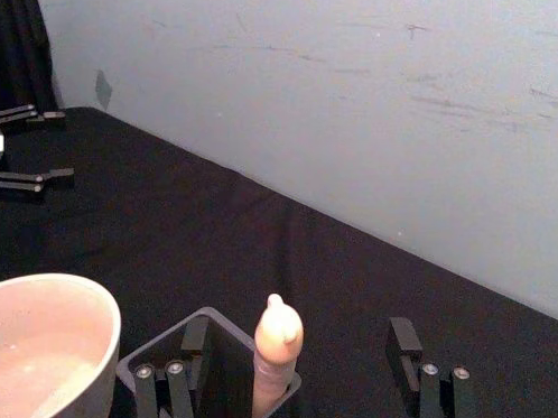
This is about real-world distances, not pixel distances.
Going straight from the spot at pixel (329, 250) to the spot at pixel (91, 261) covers 24.1cm.
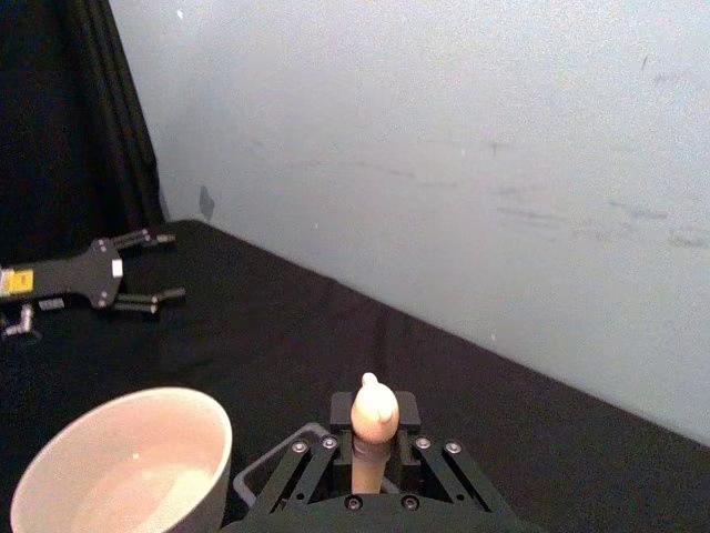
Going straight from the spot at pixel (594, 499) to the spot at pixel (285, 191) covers 52.3cm.
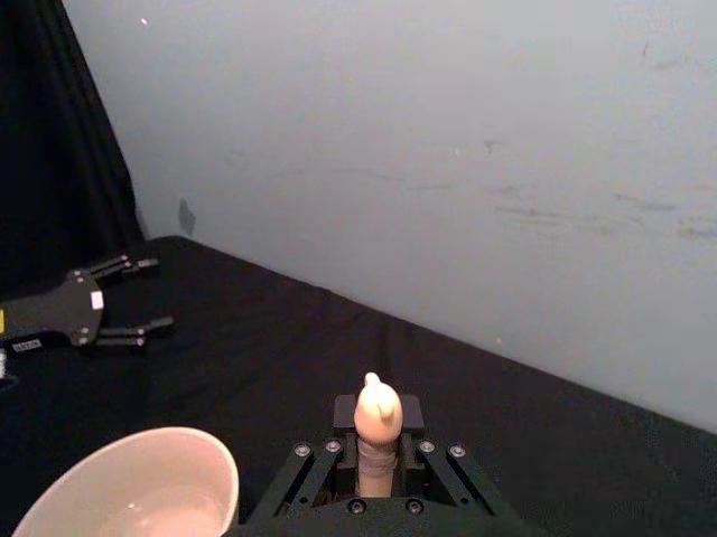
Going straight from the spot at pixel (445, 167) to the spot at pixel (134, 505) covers 37.9cm.
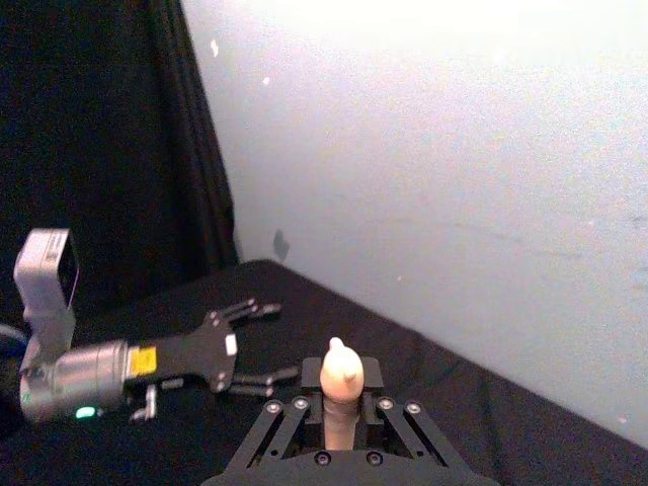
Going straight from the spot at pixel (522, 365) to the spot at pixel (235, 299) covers 48.7cm.
